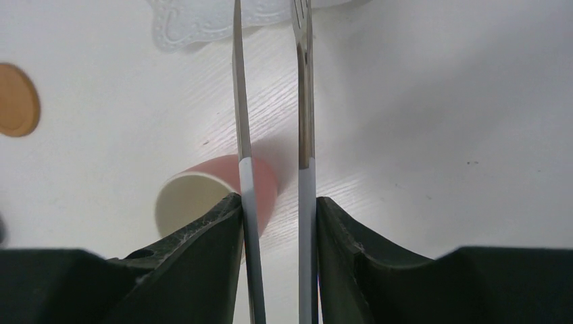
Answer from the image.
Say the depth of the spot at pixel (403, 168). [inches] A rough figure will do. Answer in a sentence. The z-distance from the camera to the spot at pixel (403, 168) is 11 inches.
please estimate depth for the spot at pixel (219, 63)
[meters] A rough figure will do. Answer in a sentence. The spot at pixel (219, 63) has a depth from the camera of 0.29 meters.
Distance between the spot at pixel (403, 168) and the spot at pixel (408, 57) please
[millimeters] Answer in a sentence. The 3D distance between the spot at pixel (403, 168) and the spot at pixel (408, 57) comes to 98 millimeters.
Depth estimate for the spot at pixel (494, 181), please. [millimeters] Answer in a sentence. The depth of the spot at pixel (494, 181) is 252 millimeters.
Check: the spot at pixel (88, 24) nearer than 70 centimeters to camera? Yes.
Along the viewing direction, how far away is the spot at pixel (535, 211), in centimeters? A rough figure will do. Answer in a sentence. Relative to the camera, the spot at pixel (535, 211) sits at a depth of 25 centimeters.
